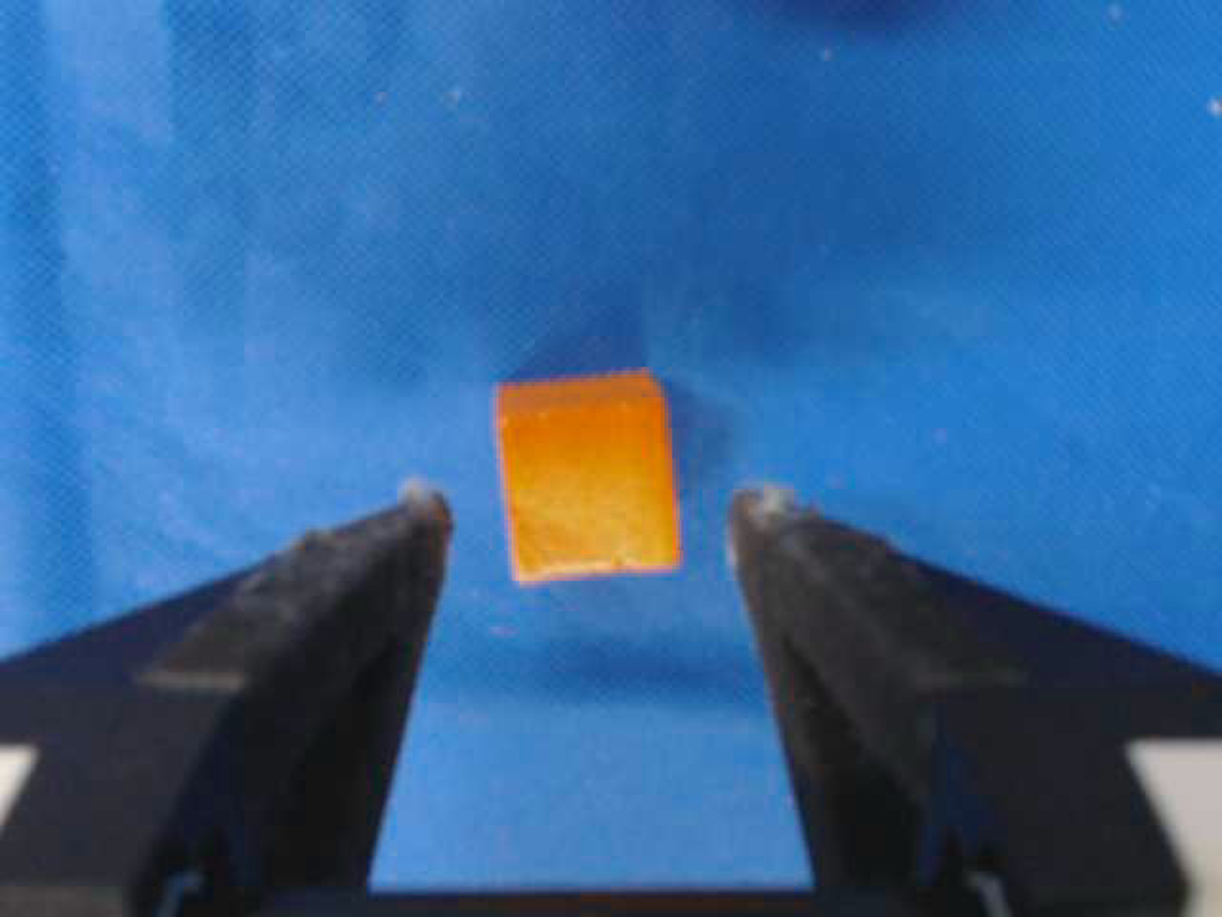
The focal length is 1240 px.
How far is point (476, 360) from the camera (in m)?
0.199
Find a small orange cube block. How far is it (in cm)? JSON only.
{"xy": [587, 469], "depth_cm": 18.0}
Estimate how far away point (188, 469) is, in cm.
20.0
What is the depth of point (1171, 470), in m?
0.211
